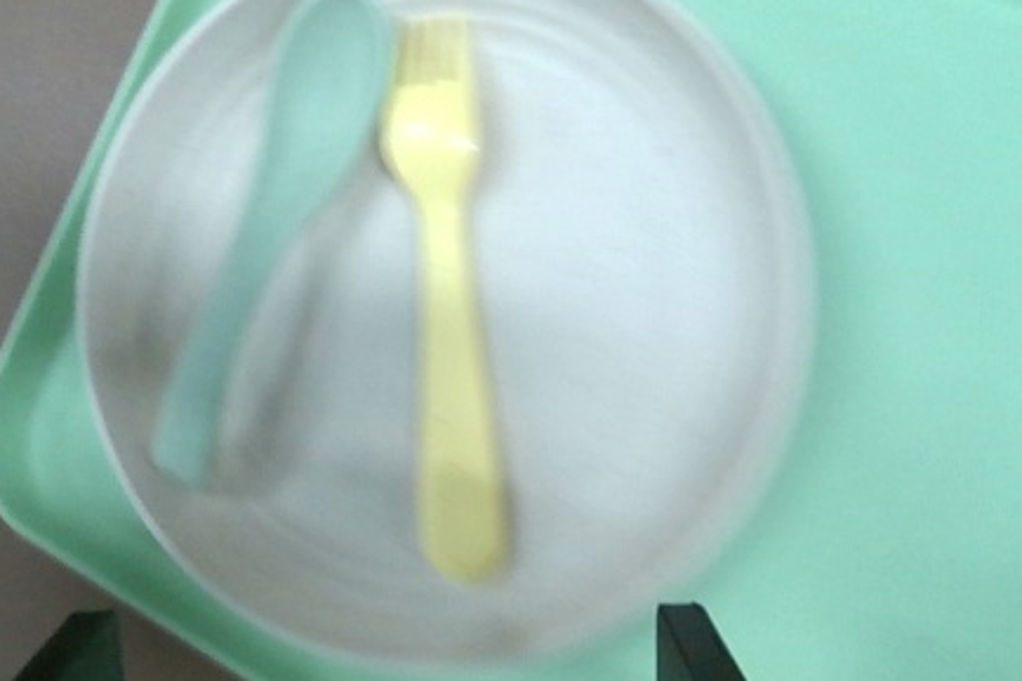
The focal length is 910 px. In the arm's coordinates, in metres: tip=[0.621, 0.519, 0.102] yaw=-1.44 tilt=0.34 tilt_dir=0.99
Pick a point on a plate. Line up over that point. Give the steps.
Plate: pixel (634, 316)
Where the gripper would land: (488, 546)
Offset right in the image ≈ 0.040 m
Offset up in the image ≈ 0.061 m
Image right, in the arm's axes = (cos(yaw), sin(yaw)) = (cos(-1.44), sin(-1.44)) = (0.130, -0.991)
Image up, in the arm's axes = (-sin(yaw), cos(yaw)) = (0.991, 0.130)
Move = offset right · image right + offset up · image up = 0.040 · (0.130, -0.991) + 0.061 · (0.991, 0.130) = (0.066, -0.032) m
New position = tip + move = (0.621, 0.519) + (0.066, -0.032) = (0.687, 0.487) m
Distance to move = √(0.066² + (-0.032)²) = 0.073 m
Lined up before moving (within 0.02 m)? 0.073 ≥ 0.02, so no
